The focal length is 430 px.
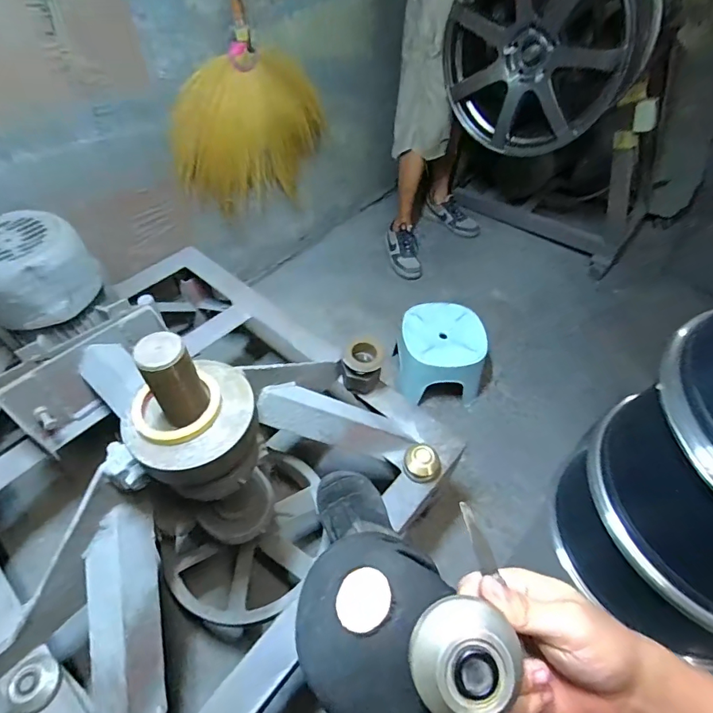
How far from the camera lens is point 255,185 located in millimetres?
1194

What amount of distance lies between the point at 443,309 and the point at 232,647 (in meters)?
0.916

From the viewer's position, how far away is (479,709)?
0.748ft

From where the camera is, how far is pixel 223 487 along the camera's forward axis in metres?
0.551

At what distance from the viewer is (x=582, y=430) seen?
110.4 centimetres

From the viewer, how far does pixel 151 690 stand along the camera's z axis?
56.7 centimetres

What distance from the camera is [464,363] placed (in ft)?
3.446

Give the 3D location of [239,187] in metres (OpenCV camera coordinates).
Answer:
(-0.318, -0.458, 1.161)

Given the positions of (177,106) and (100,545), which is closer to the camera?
(100,545)

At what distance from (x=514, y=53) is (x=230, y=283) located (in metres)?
0.902

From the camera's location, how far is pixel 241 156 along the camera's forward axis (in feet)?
3.624

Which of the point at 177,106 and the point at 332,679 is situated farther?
the point at 177,106

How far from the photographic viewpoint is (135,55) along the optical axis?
0.843m

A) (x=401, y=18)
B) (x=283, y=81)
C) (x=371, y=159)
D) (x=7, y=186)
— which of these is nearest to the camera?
(x=7, y=186)

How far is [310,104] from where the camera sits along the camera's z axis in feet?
3.709

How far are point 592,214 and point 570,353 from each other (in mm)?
530

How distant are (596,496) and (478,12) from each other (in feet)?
3.787

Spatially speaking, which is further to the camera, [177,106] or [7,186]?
[177,106]

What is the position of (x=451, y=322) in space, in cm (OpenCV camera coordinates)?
(25.3, -9.0, 114.2)

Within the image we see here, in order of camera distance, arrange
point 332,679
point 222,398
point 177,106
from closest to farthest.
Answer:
point 332,679
point 222,398
point 177,106

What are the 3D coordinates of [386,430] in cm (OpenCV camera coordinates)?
(5.6, 13.8, 80.2)

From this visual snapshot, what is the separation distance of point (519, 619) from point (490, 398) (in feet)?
3.210

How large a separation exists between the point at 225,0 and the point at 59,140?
0.463 m
